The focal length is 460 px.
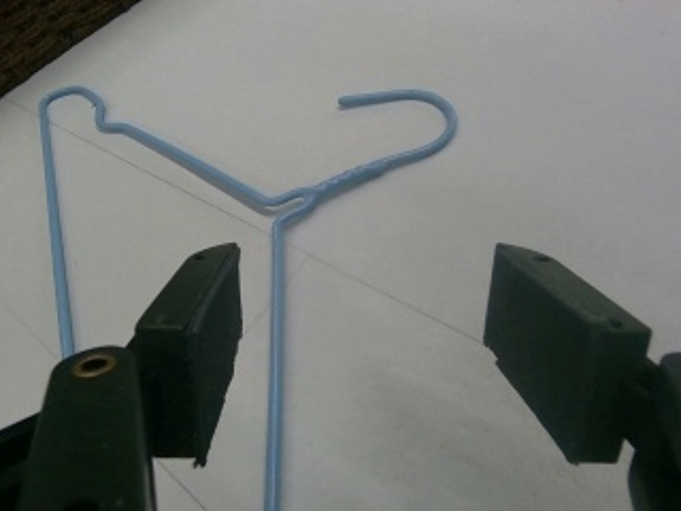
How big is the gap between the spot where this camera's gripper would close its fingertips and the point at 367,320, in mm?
57

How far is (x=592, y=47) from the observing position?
22.9cm

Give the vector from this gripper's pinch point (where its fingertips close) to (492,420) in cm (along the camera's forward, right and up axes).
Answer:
(2.7, 4.1, -4.3)

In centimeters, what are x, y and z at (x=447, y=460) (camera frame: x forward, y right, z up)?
(13.6, 3.1, -6.0)

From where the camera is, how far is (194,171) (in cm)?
23.3

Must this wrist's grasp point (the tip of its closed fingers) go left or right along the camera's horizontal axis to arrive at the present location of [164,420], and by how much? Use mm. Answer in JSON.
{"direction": "left", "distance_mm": 32}

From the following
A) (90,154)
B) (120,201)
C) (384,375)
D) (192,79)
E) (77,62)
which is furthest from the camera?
(77,62)

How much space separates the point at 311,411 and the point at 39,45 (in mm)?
338

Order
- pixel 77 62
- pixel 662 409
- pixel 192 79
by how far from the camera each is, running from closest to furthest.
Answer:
pixel 662 409 < pixel 192 79 < pixel 77 62

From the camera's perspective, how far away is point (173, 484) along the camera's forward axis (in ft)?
0.478

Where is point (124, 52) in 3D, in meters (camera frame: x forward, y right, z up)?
(0.322, -0.154, 0.145)

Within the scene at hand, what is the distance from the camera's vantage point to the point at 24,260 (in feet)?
0.721

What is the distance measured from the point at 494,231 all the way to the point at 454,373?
6.0 cm

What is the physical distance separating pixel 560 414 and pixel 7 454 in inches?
3.28

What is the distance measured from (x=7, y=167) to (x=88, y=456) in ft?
0.943

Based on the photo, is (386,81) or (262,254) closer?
(262,254)

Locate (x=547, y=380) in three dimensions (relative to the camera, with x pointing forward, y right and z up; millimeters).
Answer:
(81, 36, -22)

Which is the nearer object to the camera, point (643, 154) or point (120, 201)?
point (643, 154)

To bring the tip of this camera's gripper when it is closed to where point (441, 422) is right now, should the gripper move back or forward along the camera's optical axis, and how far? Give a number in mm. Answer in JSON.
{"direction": "forward", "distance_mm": 30}

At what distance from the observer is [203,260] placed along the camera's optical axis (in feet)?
0.309

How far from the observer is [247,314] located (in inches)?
7.01

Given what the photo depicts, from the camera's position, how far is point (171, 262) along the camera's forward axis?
0.657 feet

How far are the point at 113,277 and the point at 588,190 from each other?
201mm

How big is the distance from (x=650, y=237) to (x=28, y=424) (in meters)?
0.186

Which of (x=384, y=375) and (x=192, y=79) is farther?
(x=192, y=79)

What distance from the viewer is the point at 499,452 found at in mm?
135

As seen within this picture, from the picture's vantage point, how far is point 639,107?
0.201m
